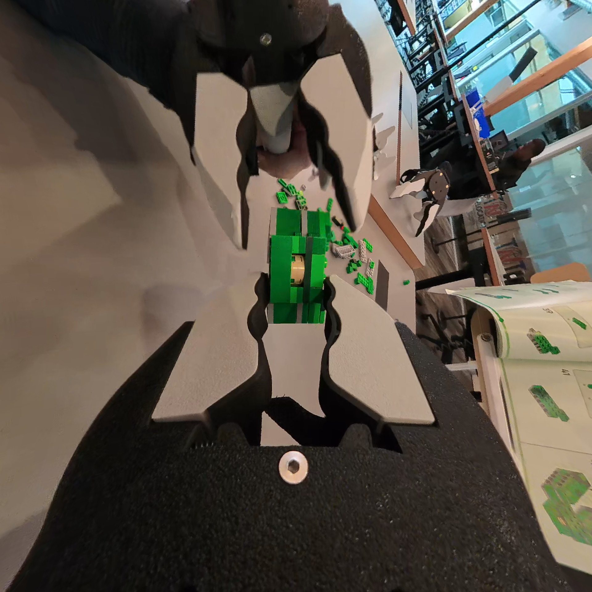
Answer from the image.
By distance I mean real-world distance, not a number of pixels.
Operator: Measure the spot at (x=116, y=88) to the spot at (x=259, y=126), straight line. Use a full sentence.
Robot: The spot at (x=116, y=88) and the spot at (x=259, y=126) are 182 mm apart.
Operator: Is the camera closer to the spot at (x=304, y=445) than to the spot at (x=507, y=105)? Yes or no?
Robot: yes
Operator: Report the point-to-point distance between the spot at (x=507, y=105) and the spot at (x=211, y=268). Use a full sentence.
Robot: The vector from the spot at (x=507, y=105) to the spot at (x=211, y=268) has a length of 5645 mm.
